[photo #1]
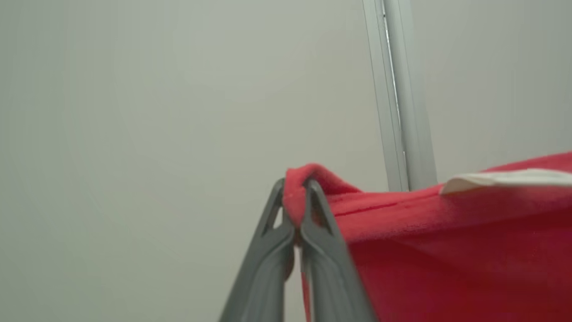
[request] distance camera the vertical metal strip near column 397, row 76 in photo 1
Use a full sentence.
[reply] The estimated depth of the vertical metal strip near column 397, row 76 in photo 1 from the camera is 44.9 cm.
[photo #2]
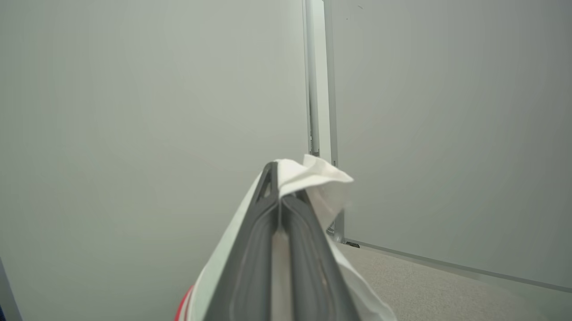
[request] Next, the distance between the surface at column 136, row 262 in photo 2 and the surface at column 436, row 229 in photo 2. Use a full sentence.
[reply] A string stretched from the surface at column 136, row 262 in photo 2 to the surface at column 436, row 229 in photo 2 would measure 92.6 cm.
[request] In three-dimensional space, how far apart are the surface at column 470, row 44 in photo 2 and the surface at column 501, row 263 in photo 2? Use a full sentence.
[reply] The distance separating the surface at column 470, row 44 in photo 2 and the surface at column 501, row 263 in photo 2 is roughly 65.9 cm.
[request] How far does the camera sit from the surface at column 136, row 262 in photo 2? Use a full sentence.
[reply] The surface at column 136, row 262 in photo 2 sits 50.0 cm from the camera.
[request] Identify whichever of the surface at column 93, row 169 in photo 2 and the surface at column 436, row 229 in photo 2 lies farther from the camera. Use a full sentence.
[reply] Of the two, the surface at column 93, row 169 in photo 2 and the surface at column 436, row 229 in photo 2, the farther is the surface at column 436, row 229 in photo 2.
